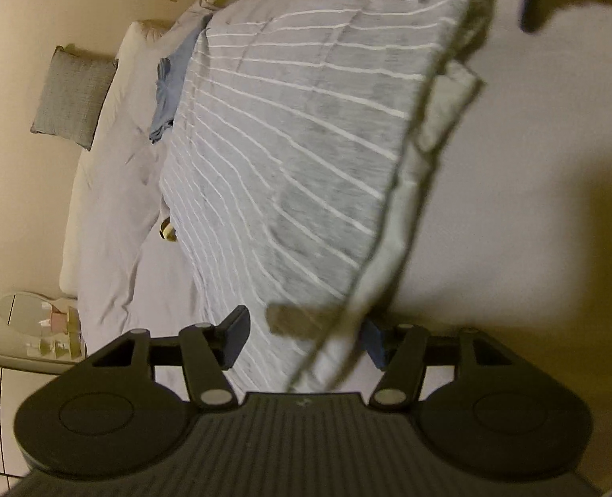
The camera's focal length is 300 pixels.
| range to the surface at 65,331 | 1228 mm |
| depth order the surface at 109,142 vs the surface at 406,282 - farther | The surface at 109,142 |
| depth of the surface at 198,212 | 319 mm |
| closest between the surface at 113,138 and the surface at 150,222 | The surface at 150,222 |
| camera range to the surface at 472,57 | 106 mm |
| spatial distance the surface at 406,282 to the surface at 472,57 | 116 mm |
